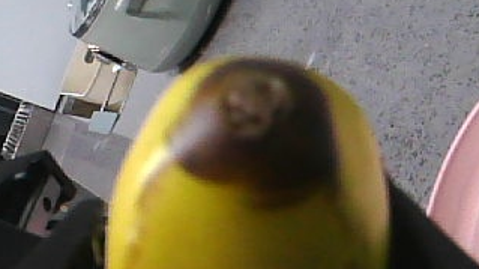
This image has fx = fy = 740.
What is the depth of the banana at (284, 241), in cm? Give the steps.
Physical size ≈ 3.1 cm
Edges: (108, 241), (386, 241)
Apparent size = 386 − 108 = 278 px
Distance = focal length × physical size ÷ apparent size = 740 × 3.1 ÷ 278 = 8.3 cm
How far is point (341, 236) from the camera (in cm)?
7.9
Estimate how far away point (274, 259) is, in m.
0.077
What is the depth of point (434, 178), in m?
0.407
